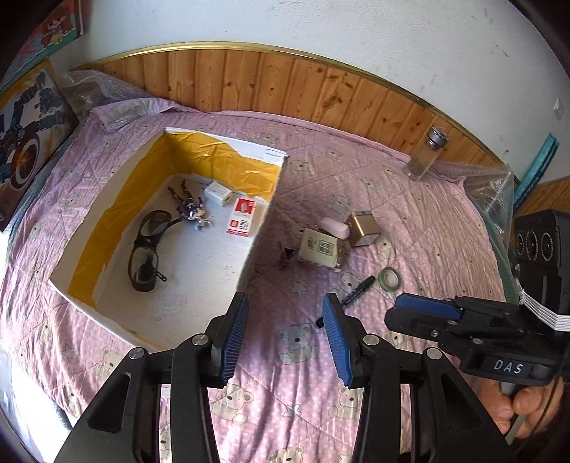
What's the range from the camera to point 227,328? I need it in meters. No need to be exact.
~0.09 meters.
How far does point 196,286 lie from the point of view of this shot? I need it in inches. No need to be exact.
~12 inches.
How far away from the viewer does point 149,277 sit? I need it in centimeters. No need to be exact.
~28 centimeters.
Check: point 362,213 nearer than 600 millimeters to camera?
Yes.
